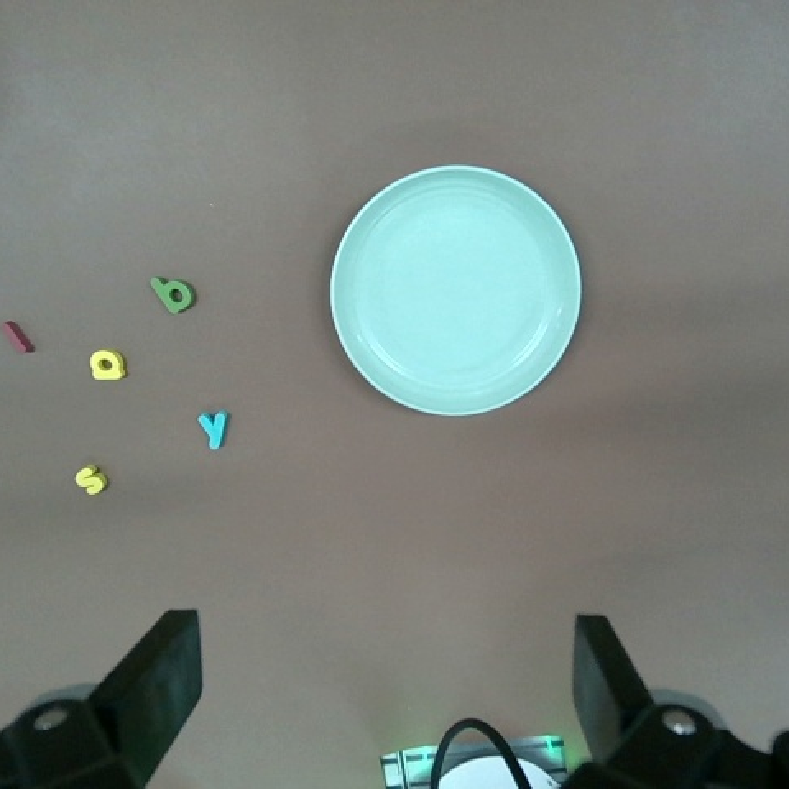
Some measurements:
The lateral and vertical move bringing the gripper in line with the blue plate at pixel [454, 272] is 3.0 centimeters right and 12.0 centimeters up.
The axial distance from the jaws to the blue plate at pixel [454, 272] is 37.3 centimeters.
